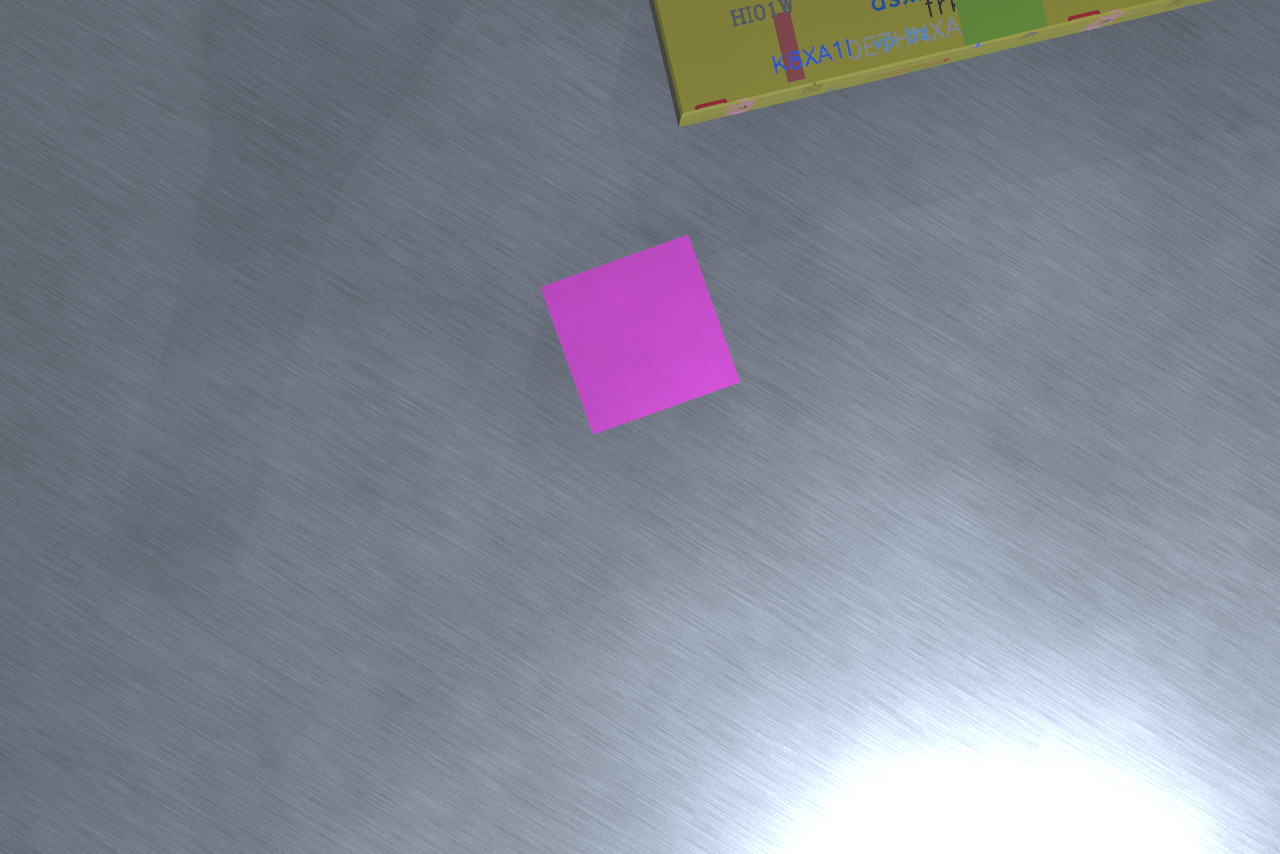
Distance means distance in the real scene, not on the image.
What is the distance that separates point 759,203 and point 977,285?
6.6 cm

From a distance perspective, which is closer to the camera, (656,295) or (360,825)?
(656,295)

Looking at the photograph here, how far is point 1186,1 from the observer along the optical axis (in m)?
0.625

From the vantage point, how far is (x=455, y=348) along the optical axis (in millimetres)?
647

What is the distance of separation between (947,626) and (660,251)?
14.0cm

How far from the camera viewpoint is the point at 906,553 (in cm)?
65.0

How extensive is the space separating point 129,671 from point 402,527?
0.289 feet

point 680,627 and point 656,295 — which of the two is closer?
point 656,295

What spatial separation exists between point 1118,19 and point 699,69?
0.120 metres

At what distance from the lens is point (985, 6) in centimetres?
61.0

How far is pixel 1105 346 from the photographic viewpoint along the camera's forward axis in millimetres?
647

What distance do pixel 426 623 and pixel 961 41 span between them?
22.0 centimetres

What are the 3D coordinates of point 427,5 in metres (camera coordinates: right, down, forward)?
(-0.060, -0.119, 0.643)

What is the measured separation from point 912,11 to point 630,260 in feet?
0.331

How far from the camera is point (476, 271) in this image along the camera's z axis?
2.119 ft

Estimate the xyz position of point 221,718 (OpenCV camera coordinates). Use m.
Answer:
(-0.119, 0.083, 0.651)

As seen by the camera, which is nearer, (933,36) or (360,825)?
(933,36)

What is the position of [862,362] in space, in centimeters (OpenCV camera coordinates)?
(6.3, -1.8, 64.7)

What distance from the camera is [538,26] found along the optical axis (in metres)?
0.643

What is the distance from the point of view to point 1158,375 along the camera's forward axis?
64.7cm

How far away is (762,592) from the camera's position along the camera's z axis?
0.650 m
